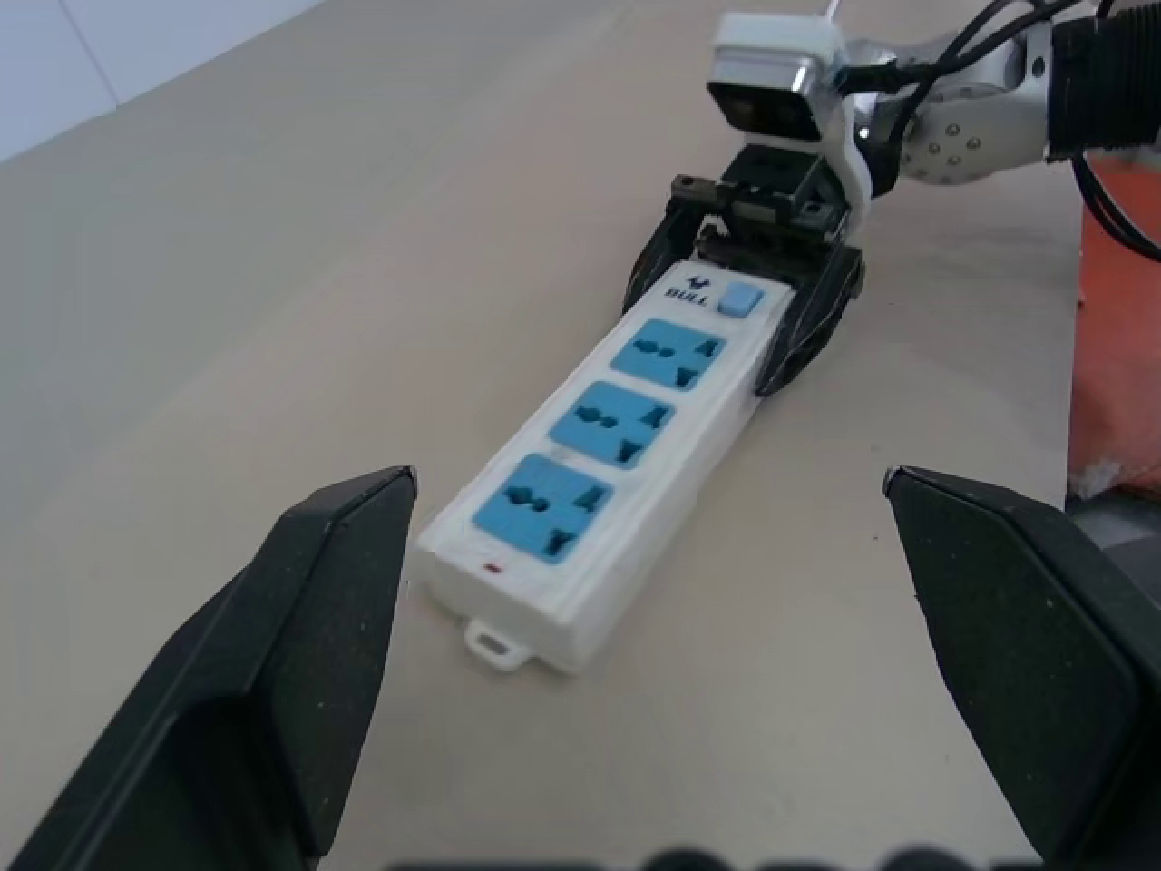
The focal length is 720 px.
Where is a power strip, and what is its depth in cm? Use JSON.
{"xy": [541, 552], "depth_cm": 21.7}
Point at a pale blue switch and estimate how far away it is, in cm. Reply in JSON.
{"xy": [739, 298], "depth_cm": 28.5}
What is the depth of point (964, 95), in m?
0.306
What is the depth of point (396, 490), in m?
0.095
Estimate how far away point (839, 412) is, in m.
0.303
